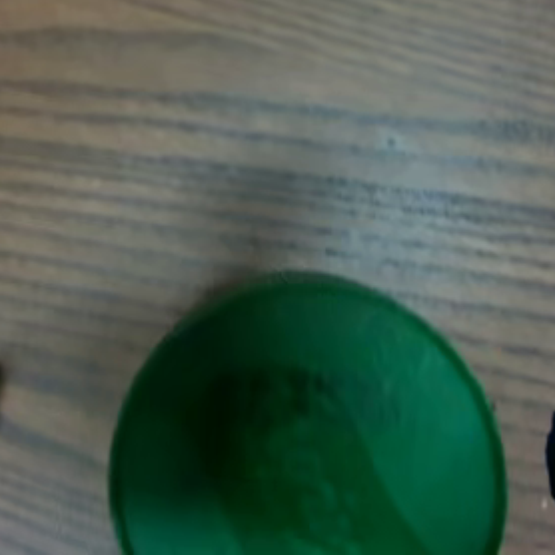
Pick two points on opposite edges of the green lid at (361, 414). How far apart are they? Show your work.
True span ~ 6.1 cm
Edge pixels: (122, 414), (492, 414)
Apparent span = 492 - 122 = 370 px
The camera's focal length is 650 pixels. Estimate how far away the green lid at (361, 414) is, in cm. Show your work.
Distance from the camera = focal length * true span / apparent span = 650 * 6.1 / 370 = 10.7 cm
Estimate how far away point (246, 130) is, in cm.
19.7
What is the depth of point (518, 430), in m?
0.184
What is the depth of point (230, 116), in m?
0.198
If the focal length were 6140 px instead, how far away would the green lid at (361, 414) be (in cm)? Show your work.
Distance from the camera = focal length * true span / apparent span = 6140 * 6.1 / 370 = 101.2 cm
